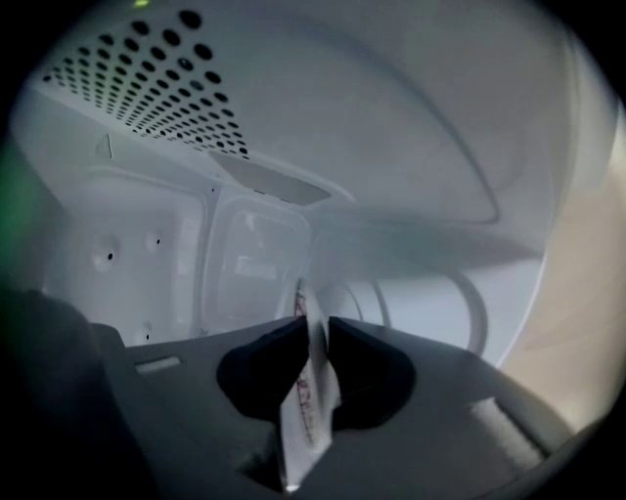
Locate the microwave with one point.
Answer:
[254, 254]

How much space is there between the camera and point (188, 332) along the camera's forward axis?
18.8 cm
